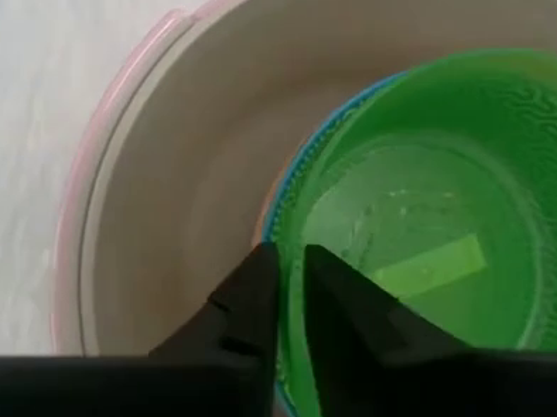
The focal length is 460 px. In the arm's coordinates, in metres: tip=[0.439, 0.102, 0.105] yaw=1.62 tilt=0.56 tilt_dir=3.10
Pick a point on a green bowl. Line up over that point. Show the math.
Green bowl: pixel (491, 188)
Spot straight below the gripper: (258, 268)
Offset right in the picture ≈ 0.066 m
Offset up in the picture ≈ 0.023 m
Picture right, in the arm's axes = (cos(yaw), sin(yaw)) = (cos(1.62), sin(1.62)) = (-0.049, 0.999)
Picture up, in the arm's axes = (-sin(yaw), cos(yaw)) = (-0.999, -0.049)
Move = offset right × picture right + offset up × picture up = 0.066 × (-0.049, 0.999) + 0.023 × (-0.999, -0.049) = (-0.026, 0.065) m
New position = tip + move = (0.439, 0.102) + (-0.026, 0.065) = (0.413, 0.167) m
Distance to move = √((-0.026)² + 0.065²) = 0.070 m
Lined up already (within 0.02 m)? 0.070 ≥ 0.02, so no
